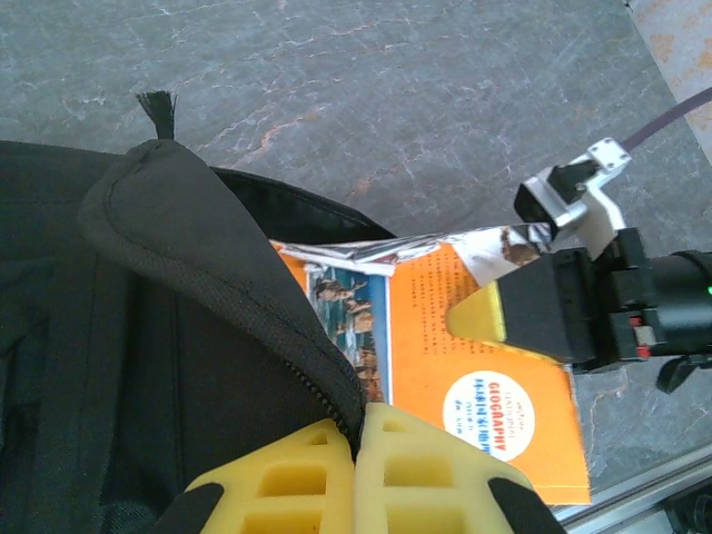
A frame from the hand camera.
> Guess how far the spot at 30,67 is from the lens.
About 42.0 cm from the camera.
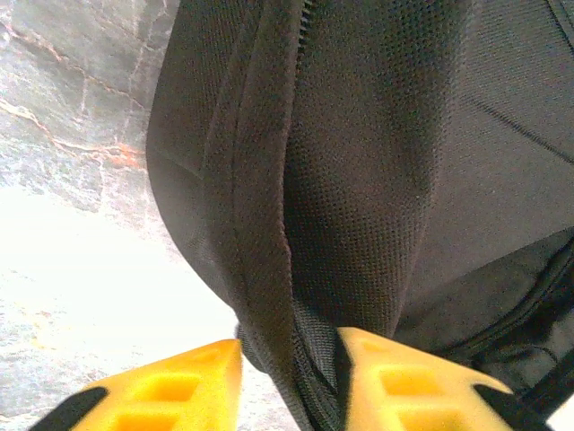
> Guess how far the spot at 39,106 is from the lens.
About 13.9 cm from the camera.
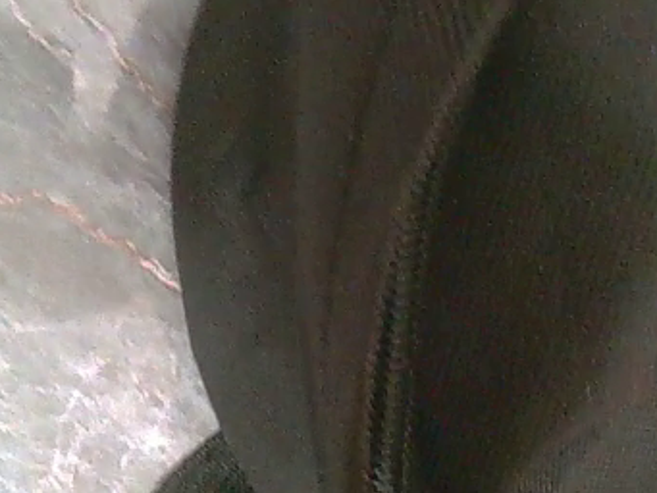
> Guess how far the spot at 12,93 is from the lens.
About 16.9 cm from the camera.
